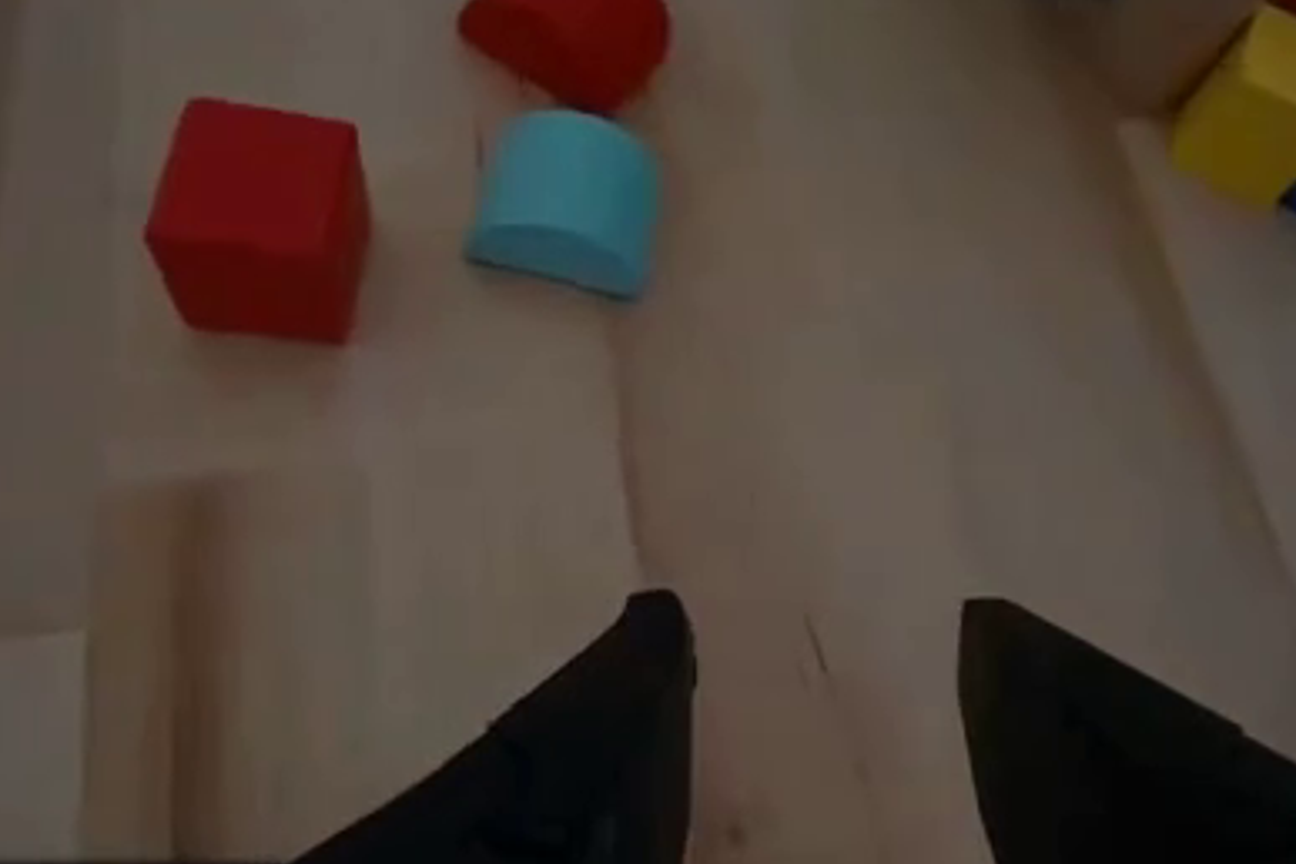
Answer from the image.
Q1. The light blue block at pixel column 570, row 202 — how wide is it in reality (metres)? Leave out the unit.
A1. 0.034

